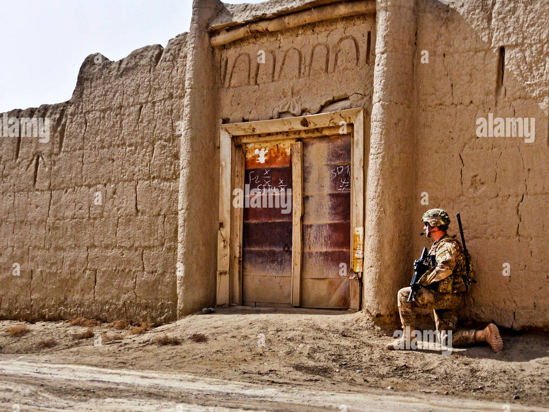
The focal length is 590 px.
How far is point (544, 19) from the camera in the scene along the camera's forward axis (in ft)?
19.0

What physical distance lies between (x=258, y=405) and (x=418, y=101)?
3.85 m

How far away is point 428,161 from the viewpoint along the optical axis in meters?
6.19

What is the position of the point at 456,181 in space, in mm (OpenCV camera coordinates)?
(1846, -244, 6020)

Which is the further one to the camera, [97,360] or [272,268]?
[272,268]

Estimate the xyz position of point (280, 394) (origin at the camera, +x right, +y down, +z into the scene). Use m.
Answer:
(0.05, 1.38, 4.28)

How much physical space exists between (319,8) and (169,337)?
4163 millimetres

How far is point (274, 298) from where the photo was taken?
23.7ft

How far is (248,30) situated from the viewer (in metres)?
7.45

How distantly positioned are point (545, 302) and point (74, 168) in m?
6.26

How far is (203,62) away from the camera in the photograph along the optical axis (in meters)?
7.58

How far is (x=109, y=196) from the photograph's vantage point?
314 inches

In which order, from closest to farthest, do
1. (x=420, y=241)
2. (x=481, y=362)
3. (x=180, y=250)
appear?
1. (x=481, y=362)
2. (x=420, y=241)
3. (x=180, y=250)

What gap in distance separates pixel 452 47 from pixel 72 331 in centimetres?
572

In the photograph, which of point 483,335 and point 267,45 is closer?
point 483,335

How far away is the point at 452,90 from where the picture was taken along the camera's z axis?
6.18 meters

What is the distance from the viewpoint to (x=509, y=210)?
18.8ft

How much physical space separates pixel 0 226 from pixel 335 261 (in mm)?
5325

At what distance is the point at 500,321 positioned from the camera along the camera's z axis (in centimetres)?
562

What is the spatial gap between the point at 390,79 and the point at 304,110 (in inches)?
48.8

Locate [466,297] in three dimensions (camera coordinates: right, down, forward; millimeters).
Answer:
(1890, 899, 5813)

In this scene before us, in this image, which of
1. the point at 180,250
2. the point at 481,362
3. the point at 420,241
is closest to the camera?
the point at 481,362
